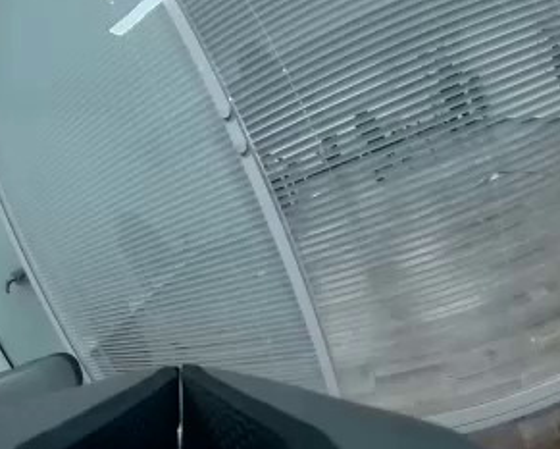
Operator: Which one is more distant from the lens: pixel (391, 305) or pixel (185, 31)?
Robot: pixel (391, 305)
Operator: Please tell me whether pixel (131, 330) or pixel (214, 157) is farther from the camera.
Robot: pixel (131, 330)
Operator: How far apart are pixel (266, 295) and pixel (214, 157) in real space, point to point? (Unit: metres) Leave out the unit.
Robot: 0.460
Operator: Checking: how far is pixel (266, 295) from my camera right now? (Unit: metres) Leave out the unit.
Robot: 0.925
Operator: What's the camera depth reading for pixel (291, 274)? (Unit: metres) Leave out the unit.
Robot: 0.886
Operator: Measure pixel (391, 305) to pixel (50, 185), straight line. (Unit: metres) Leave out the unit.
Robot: 1.298
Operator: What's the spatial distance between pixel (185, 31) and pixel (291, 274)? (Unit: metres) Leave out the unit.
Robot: 0.784
